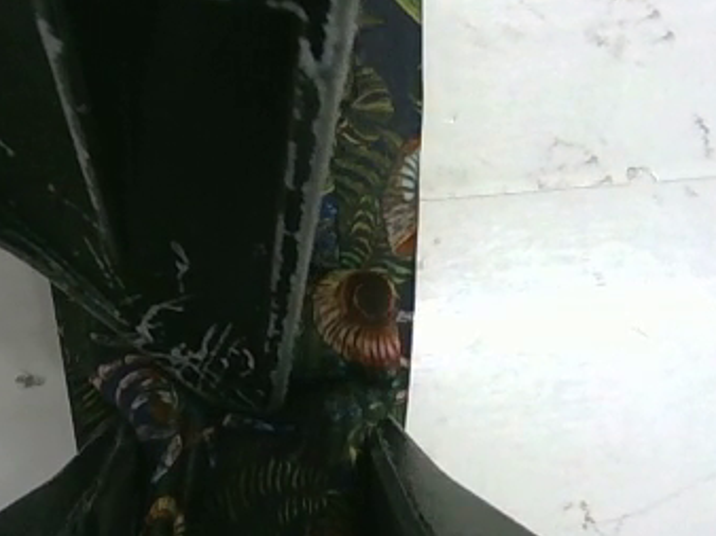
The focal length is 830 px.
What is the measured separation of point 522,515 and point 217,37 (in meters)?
0.12

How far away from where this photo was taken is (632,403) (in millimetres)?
160

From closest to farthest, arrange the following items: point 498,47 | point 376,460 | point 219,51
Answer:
point 219,51 < point 376,460 < point 498,47

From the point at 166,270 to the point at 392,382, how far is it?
5.4 cm

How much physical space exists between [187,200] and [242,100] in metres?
0.02

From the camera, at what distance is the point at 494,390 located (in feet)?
0.52

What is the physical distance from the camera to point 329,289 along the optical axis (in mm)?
140

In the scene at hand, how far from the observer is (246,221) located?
3.62 inches

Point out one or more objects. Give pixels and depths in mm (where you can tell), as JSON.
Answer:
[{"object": "table", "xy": [634, 130], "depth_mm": 151}, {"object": "tie", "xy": [363, 215]}]

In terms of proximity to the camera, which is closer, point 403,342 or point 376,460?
point 376,460

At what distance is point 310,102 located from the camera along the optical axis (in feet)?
0.23

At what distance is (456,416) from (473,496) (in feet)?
0.18

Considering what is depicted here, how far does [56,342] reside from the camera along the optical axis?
0.15 m

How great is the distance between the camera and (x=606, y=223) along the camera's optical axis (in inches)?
6.03

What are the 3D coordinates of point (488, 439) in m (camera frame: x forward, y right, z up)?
(0.159, 0.024, -0.032)

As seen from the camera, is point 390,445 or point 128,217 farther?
point 390,445

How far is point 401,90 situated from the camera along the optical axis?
0.14m

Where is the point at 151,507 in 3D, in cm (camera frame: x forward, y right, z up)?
(12.1, -3.1, -3.6)
